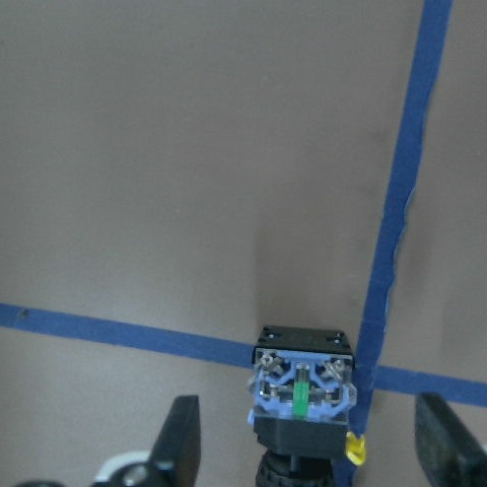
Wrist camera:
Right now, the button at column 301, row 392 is 0.9 centimetres from the gripper tips.
